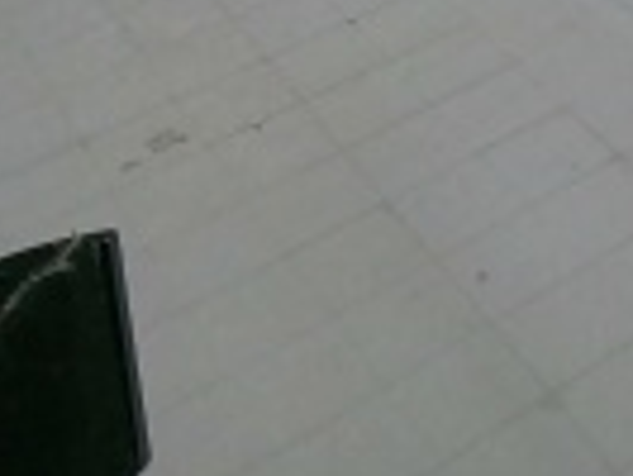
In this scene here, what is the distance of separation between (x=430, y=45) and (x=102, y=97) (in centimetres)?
7.9

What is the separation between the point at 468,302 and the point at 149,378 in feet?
0.200

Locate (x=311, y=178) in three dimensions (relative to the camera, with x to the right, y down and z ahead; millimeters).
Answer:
(0, -13, 228)

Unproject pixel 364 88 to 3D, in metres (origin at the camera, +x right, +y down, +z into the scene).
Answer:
(0.012, -0.035, 0.244)

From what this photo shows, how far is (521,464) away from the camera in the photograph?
0.571 feet

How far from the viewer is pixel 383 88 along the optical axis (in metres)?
0.243

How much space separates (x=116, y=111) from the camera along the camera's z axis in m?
0.253

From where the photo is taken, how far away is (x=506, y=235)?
0.207m

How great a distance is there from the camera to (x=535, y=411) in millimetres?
180

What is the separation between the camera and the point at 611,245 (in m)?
0.201

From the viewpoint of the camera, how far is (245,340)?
0.203m

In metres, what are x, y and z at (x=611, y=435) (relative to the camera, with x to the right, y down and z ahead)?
(0.051, 0.034, 0.174)

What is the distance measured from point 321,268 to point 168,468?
1.91 inches

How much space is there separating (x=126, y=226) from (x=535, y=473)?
10.4cm

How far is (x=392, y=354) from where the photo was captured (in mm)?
194

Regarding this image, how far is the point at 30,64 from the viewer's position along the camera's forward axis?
0.890ft
